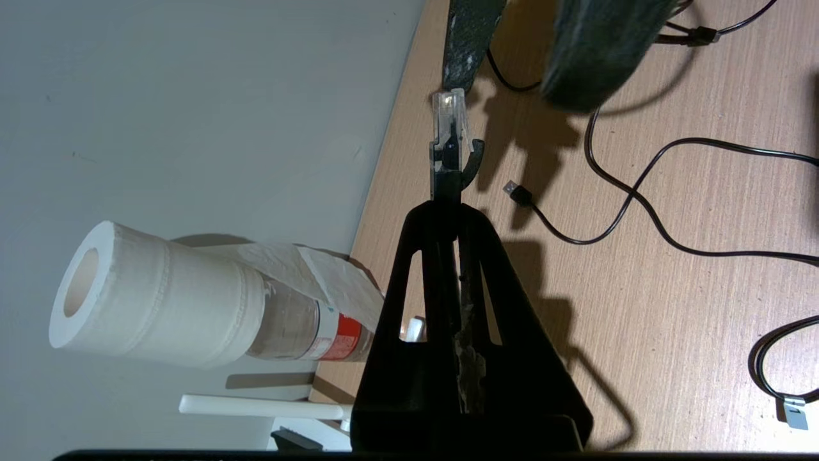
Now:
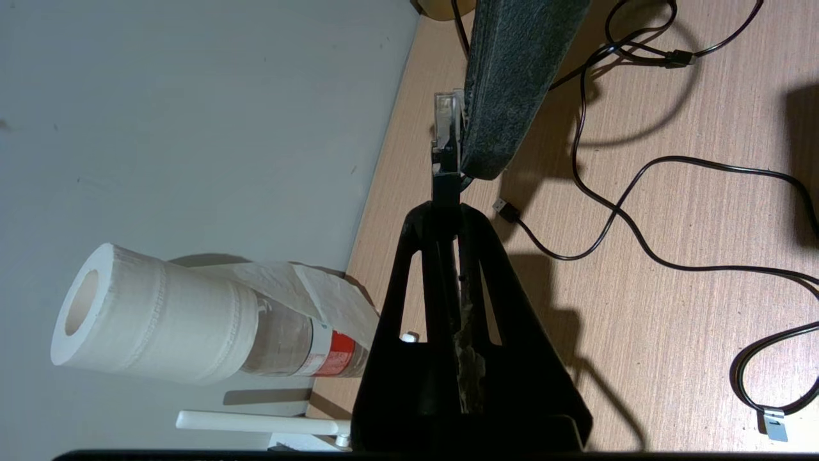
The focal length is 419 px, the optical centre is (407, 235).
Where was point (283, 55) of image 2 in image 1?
[287, 27]
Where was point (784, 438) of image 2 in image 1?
[804, 426]
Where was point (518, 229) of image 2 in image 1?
[529, 212]
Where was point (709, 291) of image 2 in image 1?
[729, 277]
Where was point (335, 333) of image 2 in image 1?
[342, 316]
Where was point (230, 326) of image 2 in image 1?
[237, 309]
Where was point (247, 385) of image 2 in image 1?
[251, 369]
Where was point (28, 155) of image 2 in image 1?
[20, 127]
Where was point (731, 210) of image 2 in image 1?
[753, 194]
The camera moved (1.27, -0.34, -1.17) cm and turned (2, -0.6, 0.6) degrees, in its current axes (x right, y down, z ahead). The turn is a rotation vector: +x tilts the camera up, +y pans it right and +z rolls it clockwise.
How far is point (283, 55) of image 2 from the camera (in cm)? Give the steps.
Match in image 1: (287, 27)
Lens distortion: small
Corrected for the turn = (287, 27) rotated by (-2, 0.6, -0.6) degrees = (292, 47)
Disparity in x = 292 - 283 = 9 px, too small to triangulate
Depth by eye ≈ 43.9 cm
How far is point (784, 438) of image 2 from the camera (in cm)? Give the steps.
Match in image 1: (804, 426)
Lens distortion: small
Corrected for the turn = (804, 426) rotated by (-2, 0.6, -0.6) degrees = (821, 442)
Disparity in x = 821 - 784 = 37 px
Pixels from centre = 821 - 407 = 414 px
Depth = (focal length · move right - pixels from centre · move ahead) / disparity = (419 · 1.27 - 414 · (-1.17)) / 37 = (532.13 - (-484.38)) / 37 = 1016.51 / 37 = 27.5 cm
